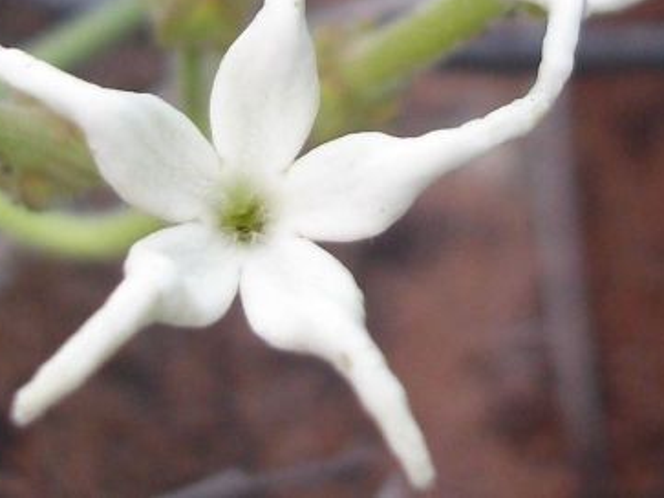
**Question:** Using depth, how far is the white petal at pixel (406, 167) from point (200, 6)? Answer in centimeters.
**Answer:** About 2.9 cm.

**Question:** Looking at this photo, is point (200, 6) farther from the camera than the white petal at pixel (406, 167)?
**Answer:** Yes.

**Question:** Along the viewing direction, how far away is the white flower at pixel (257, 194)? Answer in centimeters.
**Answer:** About 8.4 cm.

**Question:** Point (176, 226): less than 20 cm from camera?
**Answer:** Yes.

